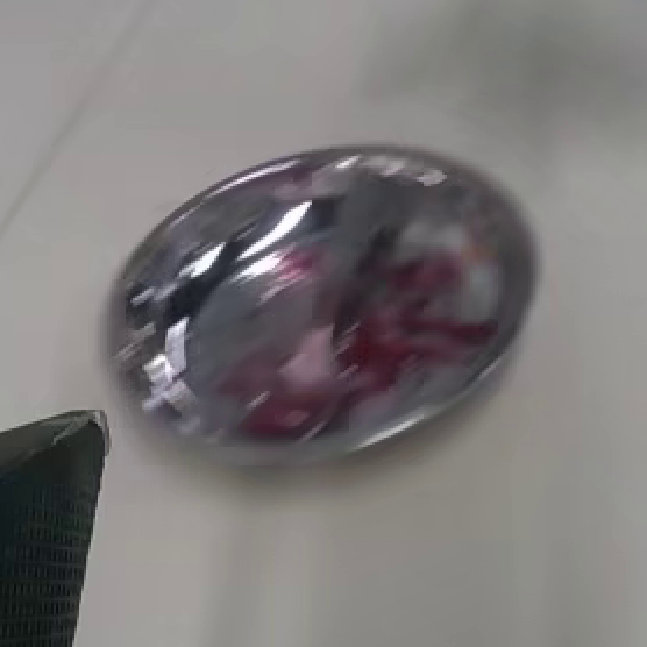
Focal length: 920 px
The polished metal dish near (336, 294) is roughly 13.2 centimeters across.
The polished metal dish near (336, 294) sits 30.3 centimeters from the camera.
